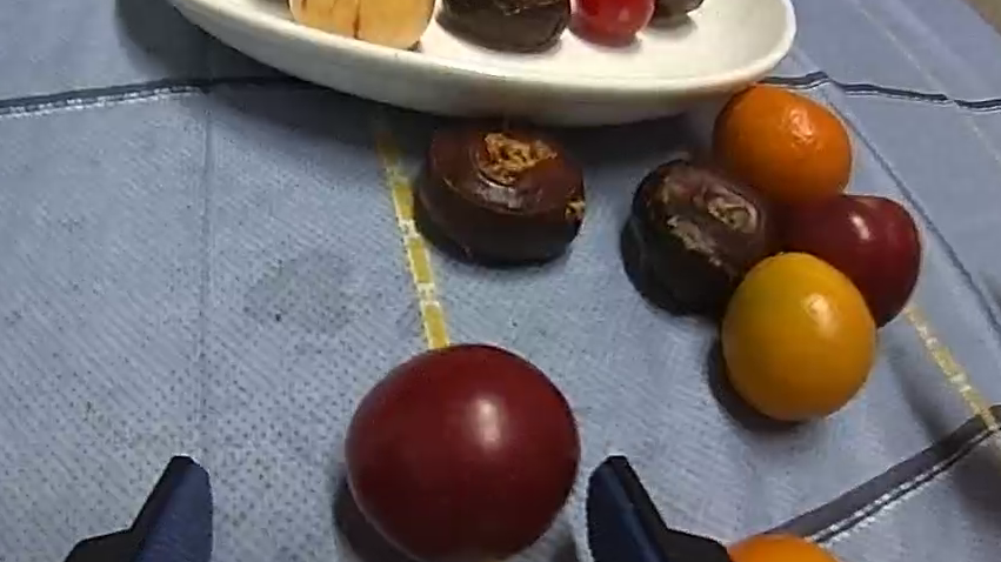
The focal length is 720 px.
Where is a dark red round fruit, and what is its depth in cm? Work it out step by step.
Position in the image: (462, 442)
Opposite edges: (378, 530), (550, 380)
Apparent size = sqrt((550 - 378)^2 + (530 - 380)^2) = 228 px
Physical size ≈ 3.7 cm
Distance from the camera = focal length * physical size / apparent size = 720 * 3.7 / 228 = 11.7 cm
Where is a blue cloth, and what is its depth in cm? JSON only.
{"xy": [122, 246], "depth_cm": 16.7}
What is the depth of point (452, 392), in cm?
11.2
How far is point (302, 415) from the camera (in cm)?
14.5
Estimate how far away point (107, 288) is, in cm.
15.8
